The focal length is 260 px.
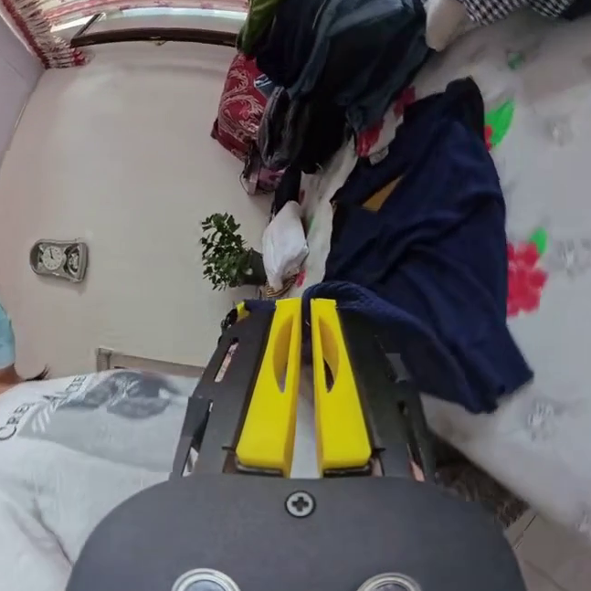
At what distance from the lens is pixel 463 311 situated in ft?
0.899

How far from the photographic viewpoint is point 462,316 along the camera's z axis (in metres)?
0.273

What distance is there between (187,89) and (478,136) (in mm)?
2385

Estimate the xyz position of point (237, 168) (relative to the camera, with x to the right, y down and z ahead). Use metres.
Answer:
(-0.450, -0.988, 1.828)

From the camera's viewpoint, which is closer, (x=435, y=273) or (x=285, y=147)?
(x=435, y=273)

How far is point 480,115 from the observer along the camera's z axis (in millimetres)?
263

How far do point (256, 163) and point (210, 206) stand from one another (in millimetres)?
493

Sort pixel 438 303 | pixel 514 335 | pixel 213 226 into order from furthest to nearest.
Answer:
pixel 213 226 → pixel 438 303 → pixel 514 335

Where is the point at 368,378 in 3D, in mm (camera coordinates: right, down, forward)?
(23, 26, 77)

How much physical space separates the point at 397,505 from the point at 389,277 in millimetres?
425

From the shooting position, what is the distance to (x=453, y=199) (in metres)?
0.318

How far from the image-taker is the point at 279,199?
1.432 m

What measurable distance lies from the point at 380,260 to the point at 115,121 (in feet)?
7.783

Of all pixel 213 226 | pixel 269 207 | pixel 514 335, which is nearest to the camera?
pixel 514 335

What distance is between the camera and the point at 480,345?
239 millimetres

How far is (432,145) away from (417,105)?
134 mm

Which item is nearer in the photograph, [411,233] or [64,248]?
[411,233]

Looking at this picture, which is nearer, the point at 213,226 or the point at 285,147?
the point at 285,147

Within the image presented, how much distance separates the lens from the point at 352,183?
0.661 metres

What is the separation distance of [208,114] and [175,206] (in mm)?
846

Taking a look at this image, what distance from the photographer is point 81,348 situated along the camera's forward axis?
5.268ft

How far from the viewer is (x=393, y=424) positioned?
63mm

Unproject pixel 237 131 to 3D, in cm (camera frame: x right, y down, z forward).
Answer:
(-37.5, -108.9, 147.7)
